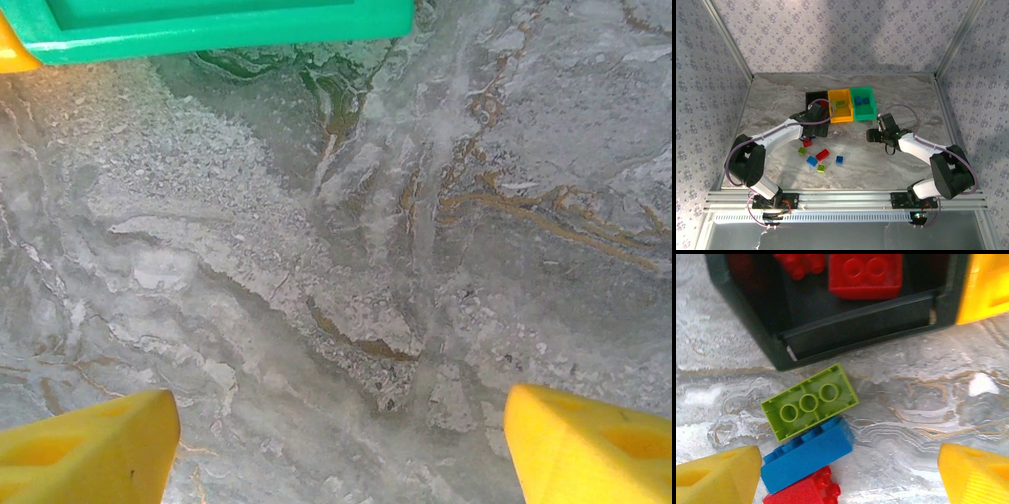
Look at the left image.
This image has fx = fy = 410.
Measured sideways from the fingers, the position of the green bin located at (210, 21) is 3.8 cm to the left.
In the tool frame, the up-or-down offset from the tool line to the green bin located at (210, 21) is 8.2 cm up.
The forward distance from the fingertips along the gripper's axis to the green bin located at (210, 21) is 6.7 cm.
